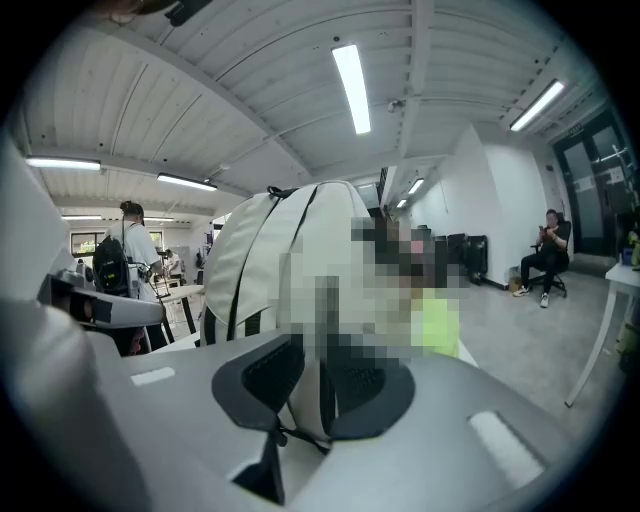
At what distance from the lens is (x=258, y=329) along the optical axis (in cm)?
14.1

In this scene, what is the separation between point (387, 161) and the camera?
111.26 inches

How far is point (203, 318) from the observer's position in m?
0.18

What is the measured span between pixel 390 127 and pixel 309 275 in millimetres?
3169

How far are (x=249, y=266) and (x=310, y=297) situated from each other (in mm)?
100

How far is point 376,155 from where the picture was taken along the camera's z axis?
9.412 feet

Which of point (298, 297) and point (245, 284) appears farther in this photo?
point (245, 284)

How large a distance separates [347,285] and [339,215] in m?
0.10

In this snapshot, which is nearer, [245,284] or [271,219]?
[245,284]

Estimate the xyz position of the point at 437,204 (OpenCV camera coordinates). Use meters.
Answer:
(3.269, -1.350, 3.440)

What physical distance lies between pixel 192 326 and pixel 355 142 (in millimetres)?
3877

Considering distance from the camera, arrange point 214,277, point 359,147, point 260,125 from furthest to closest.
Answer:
point 359,147
point 260,125
point 214,277

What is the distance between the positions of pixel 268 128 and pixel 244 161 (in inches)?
40.17

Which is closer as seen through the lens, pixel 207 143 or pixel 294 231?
pixel 294 231

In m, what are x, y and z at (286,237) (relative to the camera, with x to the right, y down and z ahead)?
(-0.044, -0.021, 0.200)

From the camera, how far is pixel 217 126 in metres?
1.48

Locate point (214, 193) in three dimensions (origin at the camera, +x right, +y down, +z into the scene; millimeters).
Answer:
(-2713, -1556, 3320)

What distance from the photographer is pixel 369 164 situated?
2.94 meters

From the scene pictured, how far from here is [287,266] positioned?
17.0 cm

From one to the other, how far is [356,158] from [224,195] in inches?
137.48

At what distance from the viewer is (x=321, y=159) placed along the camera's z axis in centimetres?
293.7

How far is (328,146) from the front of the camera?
2.52 m

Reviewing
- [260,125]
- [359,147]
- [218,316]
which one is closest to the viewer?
[218,316]
